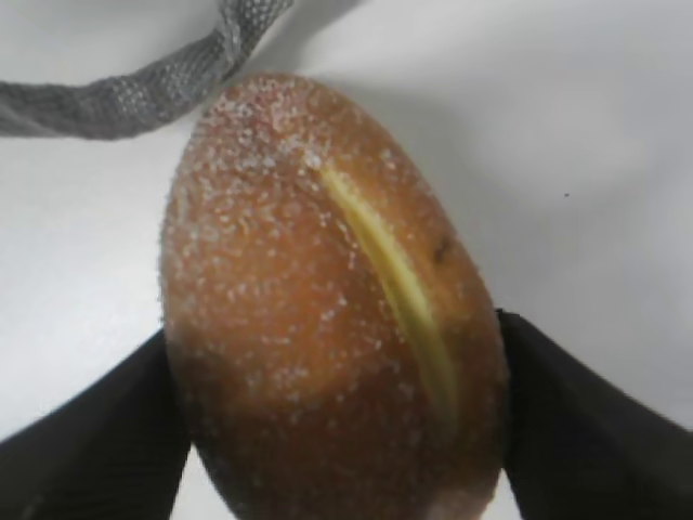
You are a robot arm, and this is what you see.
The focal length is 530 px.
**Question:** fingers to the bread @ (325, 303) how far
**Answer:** The bread @ (325, 303) is 40 millimetres away.

